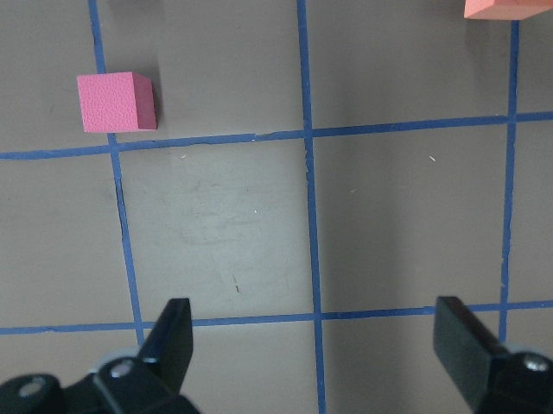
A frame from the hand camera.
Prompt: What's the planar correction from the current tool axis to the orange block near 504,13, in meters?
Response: 0.205 m to the right / 0.178 m up.

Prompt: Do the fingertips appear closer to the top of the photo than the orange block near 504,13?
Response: No.

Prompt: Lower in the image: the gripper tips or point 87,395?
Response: Point 87,395.

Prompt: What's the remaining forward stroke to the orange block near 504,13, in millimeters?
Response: 295 mm.

